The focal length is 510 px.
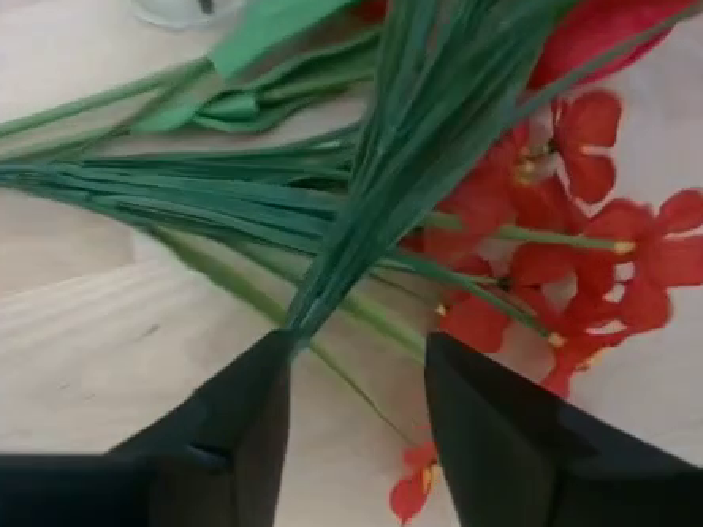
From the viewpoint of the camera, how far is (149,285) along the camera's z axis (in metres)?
0.170

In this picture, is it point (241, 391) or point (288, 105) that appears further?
point (288, 105)

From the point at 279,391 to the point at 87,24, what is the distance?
0.156 m

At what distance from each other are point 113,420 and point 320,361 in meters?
0.075

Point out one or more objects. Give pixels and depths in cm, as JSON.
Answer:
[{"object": "stems", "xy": [200, 187], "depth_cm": 16.5}]

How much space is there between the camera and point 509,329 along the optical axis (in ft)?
0.537

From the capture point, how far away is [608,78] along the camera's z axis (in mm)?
170

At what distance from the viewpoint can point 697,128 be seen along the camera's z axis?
17.1 centimetres

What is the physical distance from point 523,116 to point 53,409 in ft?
0.584

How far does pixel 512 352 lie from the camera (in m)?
0.166

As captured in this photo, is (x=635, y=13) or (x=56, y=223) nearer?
(x=635, y=13)

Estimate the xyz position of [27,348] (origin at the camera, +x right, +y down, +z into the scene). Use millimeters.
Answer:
(-113, 30, 169)

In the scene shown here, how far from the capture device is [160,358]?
17.0 cm

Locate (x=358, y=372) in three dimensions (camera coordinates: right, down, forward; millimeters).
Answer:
(2, 36, 171)

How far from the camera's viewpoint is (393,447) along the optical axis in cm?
17.1

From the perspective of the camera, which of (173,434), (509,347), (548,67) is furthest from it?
(509,347)

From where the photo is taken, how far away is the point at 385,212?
0.141 m
